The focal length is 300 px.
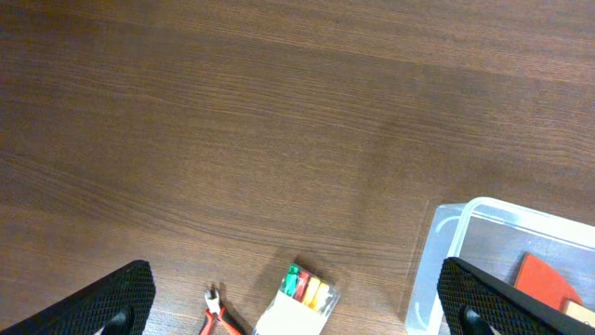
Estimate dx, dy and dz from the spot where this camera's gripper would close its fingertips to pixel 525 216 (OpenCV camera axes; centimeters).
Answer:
(21.9, 1.2, 19.0)

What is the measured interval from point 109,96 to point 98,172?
0.107 meters

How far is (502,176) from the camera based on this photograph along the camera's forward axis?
38.1cm

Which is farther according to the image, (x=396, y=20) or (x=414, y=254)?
(x=396, y=20)

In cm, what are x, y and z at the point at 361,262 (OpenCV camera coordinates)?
(8.0, 11.9, 38.1)

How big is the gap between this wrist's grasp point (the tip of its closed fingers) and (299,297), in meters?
0.288

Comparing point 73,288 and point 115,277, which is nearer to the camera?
point 115,277

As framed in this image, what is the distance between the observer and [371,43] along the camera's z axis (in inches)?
15.97

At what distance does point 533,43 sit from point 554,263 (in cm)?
28.4

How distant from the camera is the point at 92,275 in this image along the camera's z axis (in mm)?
398

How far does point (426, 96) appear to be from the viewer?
396mm

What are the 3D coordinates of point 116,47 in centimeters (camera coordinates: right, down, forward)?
(-25.8, -17.1, 42.5)

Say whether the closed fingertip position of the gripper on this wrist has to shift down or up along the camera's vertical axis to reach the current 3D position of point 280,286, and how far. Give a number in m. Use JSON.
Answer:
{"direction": "down", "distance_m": 0.115}

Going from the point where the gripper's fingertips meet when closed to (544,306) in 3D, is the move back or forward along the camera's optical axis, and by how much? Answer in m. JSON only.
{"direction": "back", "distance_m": 0.032}

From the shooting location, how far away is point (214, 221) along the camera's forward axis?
39.5 centimetres

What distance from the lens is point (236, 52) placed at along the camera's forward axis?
16.32 inches

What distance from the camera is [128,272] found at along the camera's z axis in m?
0.083

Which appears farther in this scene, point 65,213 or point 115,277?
point 65,213

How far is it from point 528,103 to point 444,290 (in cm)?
40.8

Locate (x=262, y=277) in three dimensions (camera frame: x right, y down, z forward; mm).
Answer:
(-45, 140, 385)

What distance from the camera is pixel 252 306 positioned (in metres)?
0.383

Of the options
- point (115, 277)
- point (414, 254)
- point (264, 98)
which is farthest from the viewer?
point (264, 98)

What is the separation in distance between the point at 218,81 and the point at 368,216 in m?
0.269

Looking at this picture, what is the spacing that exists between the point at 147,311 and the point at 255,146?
31.7cm

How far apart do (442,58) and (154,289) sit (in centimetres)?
42.7

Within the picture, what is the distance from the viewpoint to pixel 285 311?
0.351 m

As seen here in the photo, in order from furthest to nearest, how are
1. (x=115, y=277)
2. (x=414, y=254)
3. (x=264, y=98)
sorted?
(x=264, y=98)
(x=414, y=254)
(x=115, y=277)
